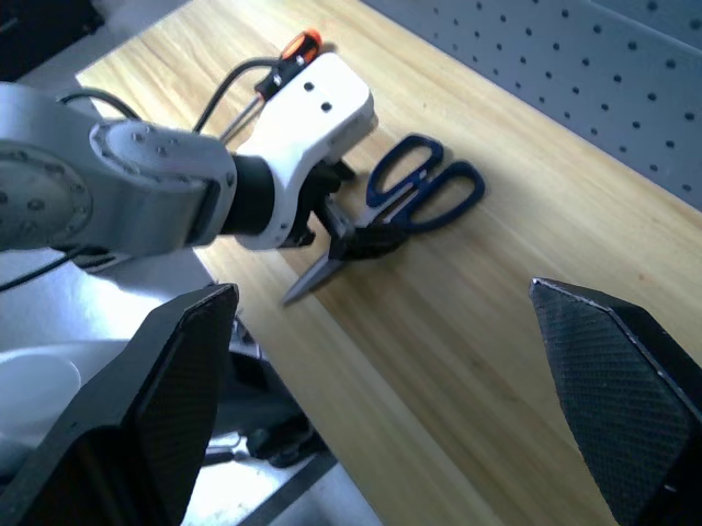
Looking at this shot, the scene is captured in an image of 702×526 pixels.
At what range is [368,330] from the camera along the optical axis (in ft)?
1.002

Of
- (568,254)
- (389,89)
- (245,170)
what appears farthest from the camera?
(389,89)

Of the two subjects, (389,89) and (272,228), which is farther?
(389,89)

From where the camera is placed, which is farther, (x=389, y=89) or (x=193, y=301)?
(x=389, y=89)

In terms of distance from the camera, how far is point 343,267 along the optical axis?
331 millimetres

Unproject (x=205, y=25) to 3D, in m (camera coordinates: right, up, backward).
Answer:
(-0.164, 0.281, -0.509)

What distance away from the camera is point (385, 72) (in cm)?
40.7

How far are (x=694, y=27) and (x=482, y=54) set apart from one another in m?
0.169

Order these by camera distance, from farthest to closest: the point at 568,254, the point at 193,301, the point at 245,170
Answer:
the point at 568,254, the point at 245,170, the point at 193,301

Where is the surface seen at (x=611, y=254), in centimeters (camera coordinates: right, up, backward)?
(18.0, 0.5, -28.7)

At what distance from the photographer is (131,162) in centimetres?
19.6

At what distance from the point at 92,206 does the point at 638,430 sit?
0.691 ft

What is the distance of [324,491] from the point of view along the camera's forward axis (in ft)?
3.012

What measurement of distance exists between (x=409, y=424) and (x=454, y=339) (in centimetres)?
6.3

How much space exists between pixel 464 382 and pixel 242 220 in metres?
0.171

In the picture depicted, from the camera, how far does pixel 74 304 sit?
1224 mm

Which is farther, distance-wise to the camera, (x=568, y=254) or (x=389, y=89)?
(x=389, y=89)

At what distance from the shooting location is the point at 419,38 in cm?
41.9

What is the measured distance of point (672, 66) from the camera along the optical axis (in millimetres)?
260

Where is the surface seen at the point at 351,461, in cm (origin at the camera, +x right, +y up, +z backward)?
(0.5, -12.6, -26.9)

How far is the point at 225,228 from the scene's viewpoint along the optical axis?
0.254 meters

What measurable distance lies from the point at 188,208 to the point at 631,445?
0.202 meters

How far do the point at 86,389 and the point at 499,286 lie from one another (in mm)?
274
